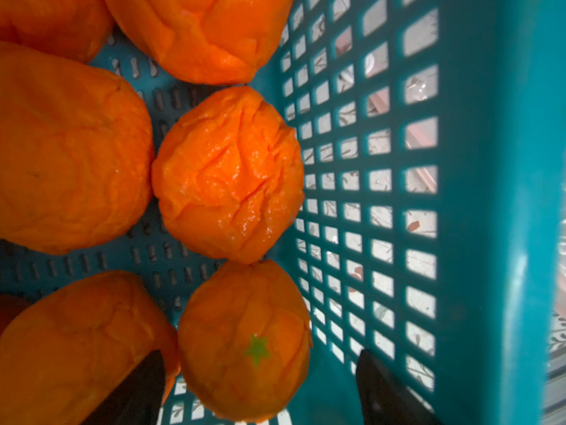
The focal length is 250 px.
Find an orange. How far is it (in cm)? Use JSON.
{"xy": [245, 344], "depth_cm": 8.6}
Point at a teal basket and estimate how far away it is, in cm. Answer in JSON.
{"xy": [422, 93], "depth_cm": 5.6}
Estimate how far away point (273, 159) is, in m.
0.09
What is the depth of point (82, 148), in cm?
7.9
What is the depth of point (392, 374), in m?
0.08
